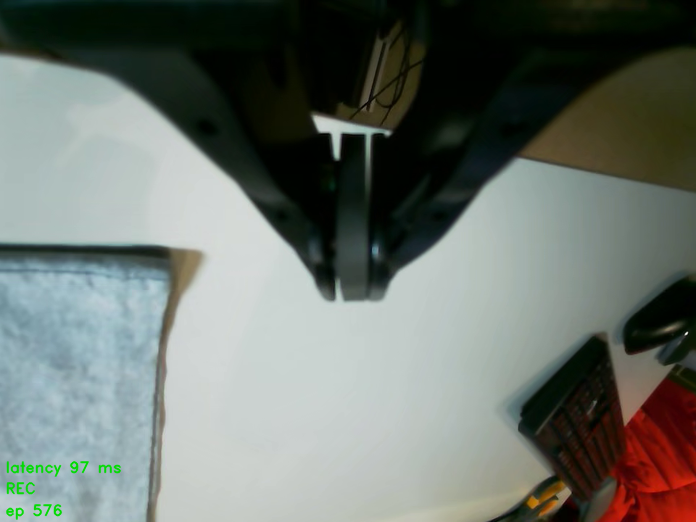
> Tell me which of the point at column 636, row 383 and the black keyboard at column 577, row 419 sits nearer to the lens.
the black keyboard at column 577, row 419
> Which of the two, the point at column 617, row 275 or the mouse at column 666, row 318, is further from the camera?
the mouse at column 666, row 318
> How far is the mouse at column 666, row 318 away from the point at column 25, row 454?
52.9 cm
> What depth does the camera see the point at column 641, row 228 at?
31.5 cm
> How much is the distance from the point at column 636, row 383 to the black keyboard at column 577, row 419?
19.8 cm
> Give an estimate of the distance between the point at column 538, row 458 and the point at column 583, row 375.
20.0 cm
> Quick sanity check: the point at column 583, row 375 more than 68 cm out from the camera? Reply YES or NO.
NO
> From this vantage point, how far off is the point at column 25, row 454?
18.2 cm
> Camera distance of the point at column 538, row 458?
51.4 cm
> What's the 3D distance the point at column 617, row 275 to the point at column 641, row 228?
4.8 cm
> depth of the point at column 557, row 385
38.8 cm
